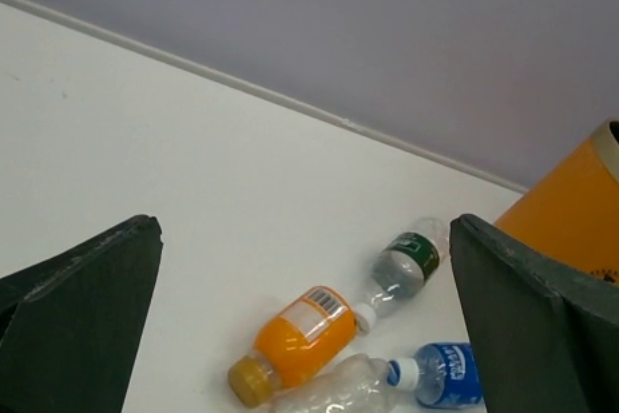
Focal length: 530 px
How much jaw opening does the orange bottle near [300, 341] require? approx. 5.9cm
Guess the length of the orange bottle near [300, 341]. approx. 12.3cm
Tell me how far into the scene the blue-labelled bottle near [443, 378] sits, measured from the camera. approx. 51.0cm
